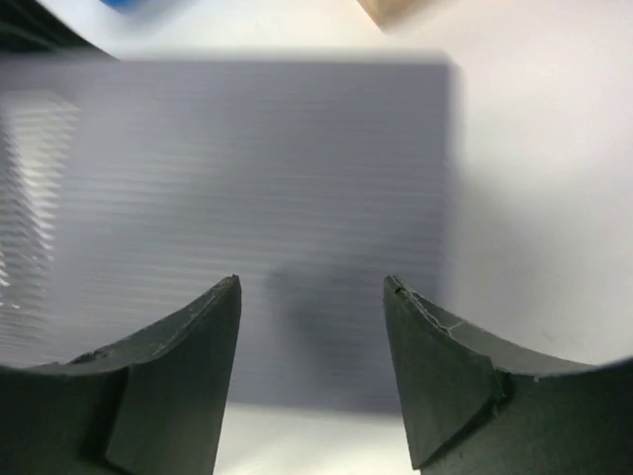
depth of the surface at column 595, row 343 (cm) = 31.2
spatial distance the surface at column 15, row 71 to the surface at column 10, row 170 (cm) = 6.2
dist the surface at column 467, row 288 to the surface at column 510, row 116 (cm) = 17.0
the surface at column 506, row 230 to the surface at column 590, row 135 dist (cm) = 11.5
depth gap the surface at column 506, row 230 vs the surface at column 15, row 71 (cm) = 13.5
